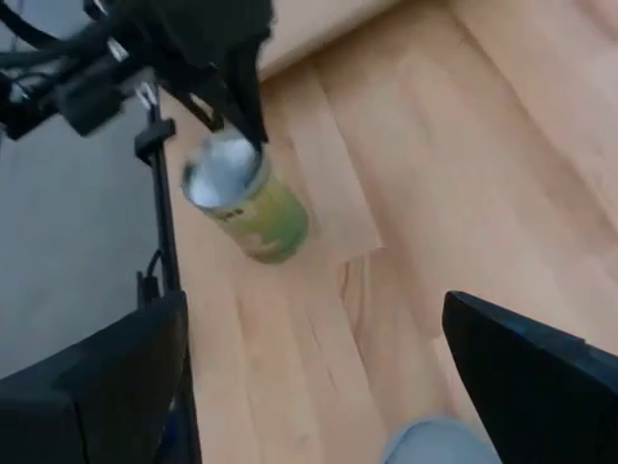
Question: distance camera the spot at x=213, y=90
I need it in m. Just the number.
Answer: 0.250

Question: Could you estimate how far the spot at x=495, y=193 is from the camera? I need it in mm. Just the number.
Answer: 318

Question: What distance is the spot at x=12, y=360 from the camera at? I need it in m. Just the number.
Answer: 1.642

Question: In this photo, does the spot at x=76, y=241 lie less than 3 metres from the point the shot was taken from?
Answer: yes

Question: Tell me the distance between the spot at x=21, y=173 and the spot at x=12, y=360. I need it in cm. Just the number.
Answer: 104.5

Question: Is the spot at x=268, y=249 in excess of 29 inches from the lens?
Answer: no

